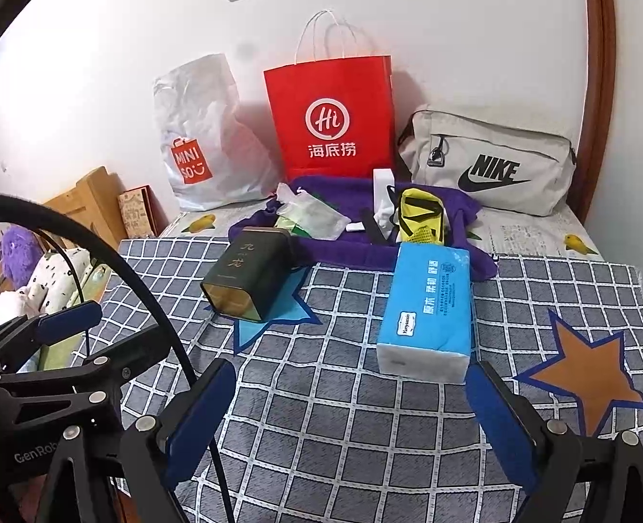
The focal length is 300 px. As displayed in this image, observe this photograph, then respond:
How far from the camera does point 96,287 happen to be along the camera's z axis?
2.963 ft

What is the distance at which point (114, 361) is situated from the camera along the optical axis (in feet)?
0.332

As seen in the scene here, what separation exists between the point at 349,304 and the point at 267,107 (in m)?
0.535

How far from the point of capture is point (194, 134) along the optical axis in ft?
1.632

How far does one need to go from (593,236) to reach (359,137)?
0.630 m

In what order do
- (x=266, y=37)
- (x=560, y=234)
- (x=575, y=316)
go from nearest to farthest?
(x=575, y=316) < (x=560, y=234) < (x=266, y=37)

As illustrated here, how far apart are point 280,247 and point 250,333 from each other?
0.392 feet

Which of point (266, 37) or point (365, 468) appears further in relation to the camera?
point (266, 37)

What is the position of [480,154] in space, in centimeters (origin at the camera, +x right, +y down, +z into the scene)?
(28.0, -19.7, 45.4)

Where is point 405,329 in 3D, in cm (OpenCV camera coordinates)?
(7.6, 6.2, 25.7)

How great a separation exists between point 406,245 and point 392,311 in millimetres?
109

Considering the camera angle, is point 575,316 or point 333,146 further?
point 333,146

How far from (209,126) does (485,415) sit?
580 millimetres

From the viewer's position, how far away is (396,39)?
1.591 feet

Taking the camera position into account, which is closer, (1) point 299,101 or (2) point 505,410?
(2) point 505,410

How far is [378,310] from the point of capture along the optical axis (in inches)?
13.88

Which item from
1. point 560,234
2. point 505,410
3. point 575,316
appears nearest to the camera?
point 505,410

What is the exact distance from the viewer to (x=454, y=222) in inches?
16.79

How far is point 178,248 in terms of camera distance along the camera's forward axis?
509 mm

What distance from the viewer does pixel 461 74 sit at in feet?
1.626

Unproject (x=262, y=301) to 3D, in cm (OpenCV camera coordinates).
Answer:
(-7.4, 4.8, 36.3)

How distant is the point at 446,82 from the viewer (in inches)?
20.35

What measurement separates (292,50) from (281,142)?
230 mm
